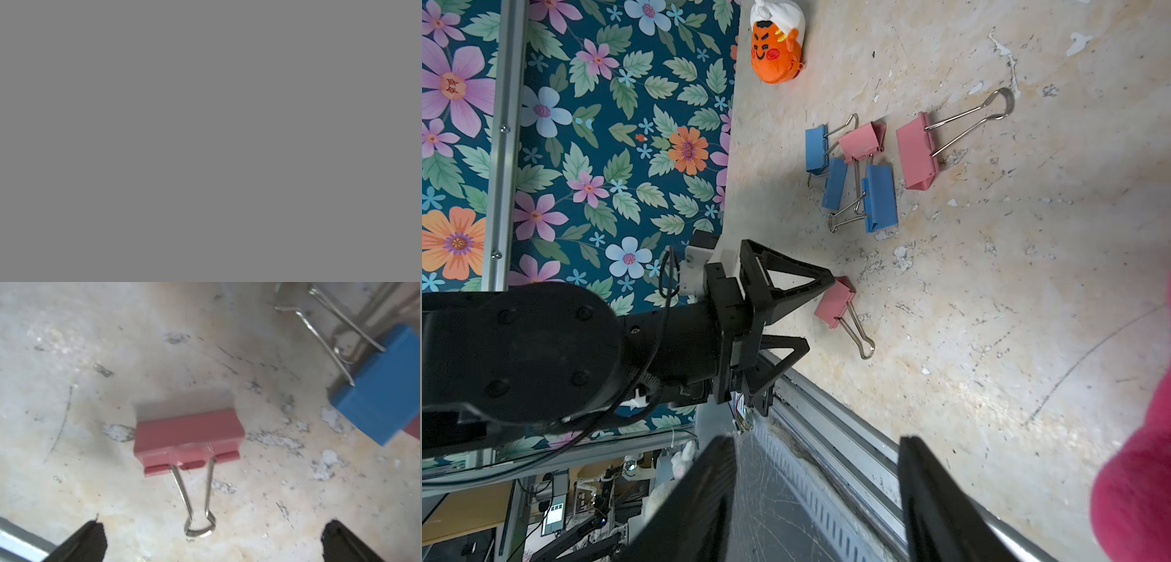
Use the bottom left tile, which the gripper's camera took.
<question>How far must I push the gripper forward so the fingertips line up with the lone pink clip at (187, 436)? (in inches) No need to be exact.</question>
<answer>1 inch</answer>
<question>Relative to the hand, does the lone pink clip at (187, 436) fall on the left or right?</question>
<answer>left</answer>
